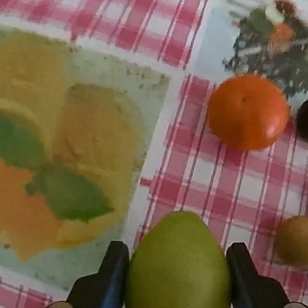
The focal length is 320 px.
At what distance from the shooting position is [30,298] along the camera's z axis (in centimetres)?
12.5

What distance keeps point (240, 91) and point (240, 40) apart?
58 mm

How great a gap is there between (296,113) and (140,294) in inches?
5.21

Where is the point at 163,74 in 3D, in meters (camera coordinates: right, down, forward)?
(0.005, -0.041, 0.160)

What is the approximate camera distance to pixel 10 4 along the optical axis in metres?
0.16

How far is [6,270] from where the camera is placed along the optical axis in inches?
4.96

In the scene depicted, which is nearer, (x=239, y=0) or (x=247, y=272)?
(x=247, y=272)

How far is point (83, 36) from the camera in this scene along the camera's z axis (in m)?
0.16

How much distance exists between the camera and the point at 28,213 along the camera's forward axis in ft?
0.44

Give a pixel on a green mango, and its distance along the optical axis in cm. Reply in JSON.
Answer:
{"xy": [177, 281], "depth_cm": 9.6}

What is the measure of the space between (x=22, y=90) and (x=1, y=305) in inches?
4.05

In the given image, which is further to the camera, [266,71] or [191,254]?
[266,71]

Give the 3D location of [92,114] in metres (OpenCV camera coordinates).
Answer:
(-0.029, -0.019, 0.149)

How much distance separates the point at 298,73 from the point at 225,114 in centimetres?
7.6

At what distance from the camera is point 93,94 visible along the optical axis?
0.15 meters

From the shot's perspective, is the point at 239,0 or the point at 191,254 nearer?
the point at 191,254

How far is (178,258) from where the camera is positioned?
9.9 centimetres

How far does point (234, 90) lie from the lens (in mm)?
135
